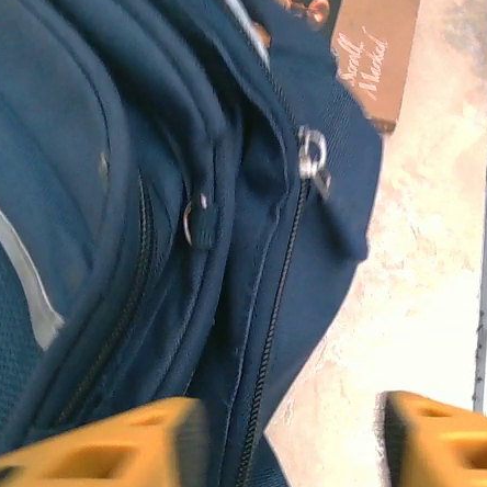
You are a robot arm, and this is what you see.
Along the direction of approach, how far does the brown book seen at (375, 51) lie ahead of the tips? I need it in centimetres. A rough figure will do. 31 cm
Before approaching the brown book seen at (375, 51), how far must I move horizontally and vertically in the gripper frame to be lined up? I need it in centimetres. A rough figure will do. right: 7 cm; up: 7 cm
